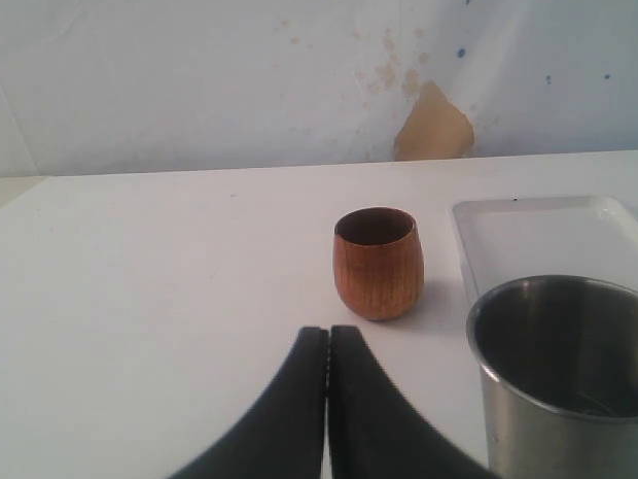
Prompt: Distance between the small brown wooden cup @ (377, 263) and the steel tumbler @ (564, 375) please
(in cm) A rough figure will do.
Response: Roughly 15 cm.

Prompt: I'd like to know the distance between pixel (531, 243) and the white tray @ (547, 217). (in cm) A rough figure will do.
Response: Somewhere around 6 cm.

Prompt: Going by depth from the camera, is the white tray @ (547, 217) the nearer one relative to pixel (603, 323)?
Response: No

Prompt: How far away from the viewer does the steel tumbler @ (564, 375) sit? (in cm) A rough figure will do.
Response: Maybe 28 cm.

Prompt: does the camera sit more than 59 cm from the small brown wooden cup @ (377, 263)
Response: No

